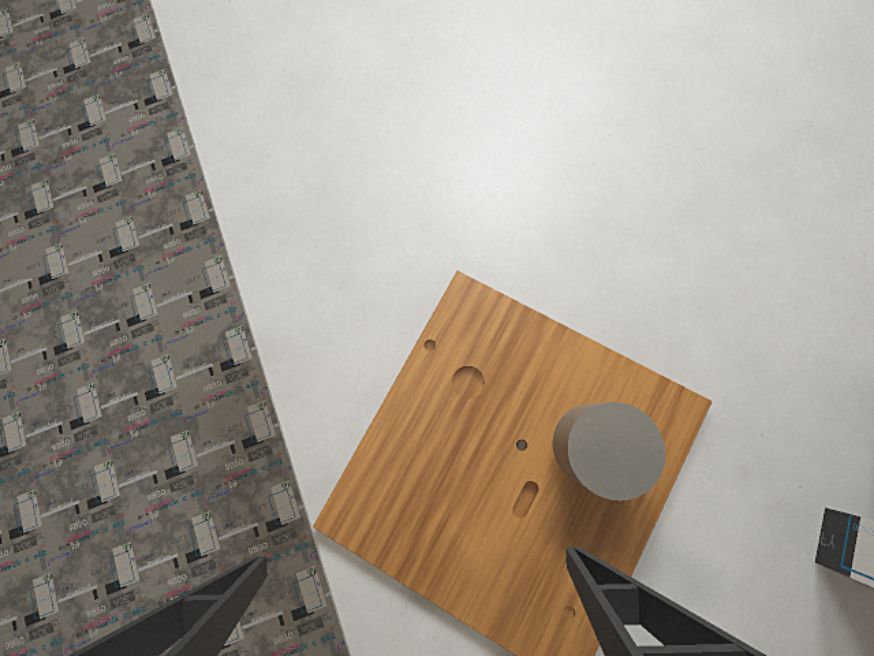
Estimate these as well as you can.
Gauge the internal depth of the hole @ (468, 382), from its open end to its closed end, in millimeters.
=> ~5 mm
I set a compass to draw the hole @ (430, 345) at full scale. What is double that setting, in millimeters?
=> ~8 mm
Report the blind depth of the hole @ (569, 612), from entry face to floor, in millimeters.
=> ~3 mm
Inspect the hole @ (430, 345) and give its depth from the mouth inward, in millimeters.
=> ~5 mm
